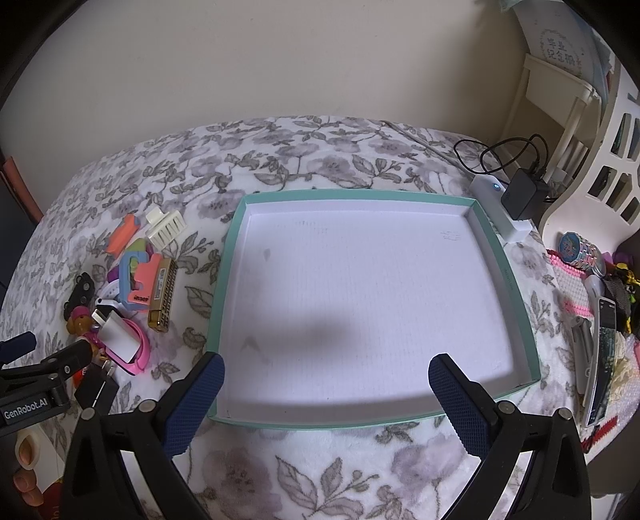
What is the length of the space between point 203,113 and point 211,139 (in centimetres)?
13.2

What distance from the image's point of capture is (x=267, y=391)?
0.186 m

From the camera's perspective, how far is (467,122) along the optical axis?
42.8cm

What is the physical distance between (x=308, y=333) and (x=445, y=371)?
0.460ft

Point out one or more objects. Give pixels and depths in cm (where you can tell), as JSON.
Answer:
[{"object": "black adapter", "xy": [524, 196], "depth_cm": 22.1}, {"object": "shallow teal-rimmed tray", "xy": [232, 256], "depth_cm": 23.1}, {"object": "phone", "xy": [600, 360]}, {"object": "white power strip", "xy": [500, 208], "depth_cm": 26.7}, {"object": "white shelf", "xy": [592, 132]}]

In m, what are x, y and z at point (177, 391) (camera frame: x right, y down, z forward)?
(-0.052, 0.039, 0.070)

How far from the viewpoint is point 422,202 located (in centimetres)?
27.4

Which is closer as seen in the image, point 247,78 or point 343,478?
point 343,478

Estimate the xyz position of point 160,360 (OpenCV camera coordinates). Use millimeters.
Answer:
(-163, 78, 197)

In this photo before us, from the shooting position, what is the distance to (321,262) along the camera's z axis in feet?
0.814

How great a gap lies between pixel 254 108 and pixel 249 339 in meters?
0.512

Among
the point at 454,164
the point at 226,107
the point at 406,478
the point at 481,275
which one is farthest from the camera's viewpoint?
the point at 226,107

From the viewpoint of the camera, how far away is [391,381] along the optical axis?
19.0 centimetres

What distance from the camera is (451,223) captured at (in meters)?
0.279

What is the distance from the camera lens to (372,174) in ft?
1.071

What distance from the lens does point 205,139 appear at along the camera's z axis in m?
0.414

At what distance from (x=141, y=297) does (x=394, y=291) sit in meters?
0.260

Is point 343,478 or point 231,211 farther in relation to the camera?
point 231,211
